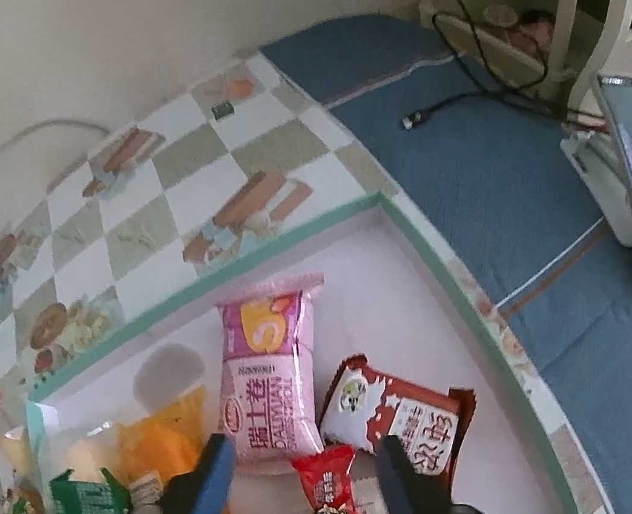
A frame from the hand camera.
What's the z-distance of the pink packet near 267,379 from the camera (centimetres)?
Answer:
17.1 centimetres
Tell me the distance from the camera to the spot at 273,155. [centimetres]
Answer:
29.9 centimetres
Depth-wise, which is further back, the spot at 426,112 or the small red candy near 331,491?
Answer:
the spot at 426,112
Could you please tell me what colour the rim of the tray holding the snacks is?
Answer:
The rim of the tray is a pale green.
Can you tell if the spot at 614,376 is closer to the camera than the spot at 215,149? True or false?
Answer:
true
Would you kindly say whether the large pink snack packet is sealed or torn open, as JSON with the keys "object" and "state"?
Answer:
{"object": "pink snack packet", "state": "sealed"}
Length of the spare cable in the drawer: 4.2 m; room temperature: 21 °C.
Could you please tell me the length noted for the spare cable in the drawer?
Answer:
It is 4.2 m.
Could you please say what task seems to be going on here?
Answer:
The gripper seems to be picking up or placing wrapped snacks in a tray.
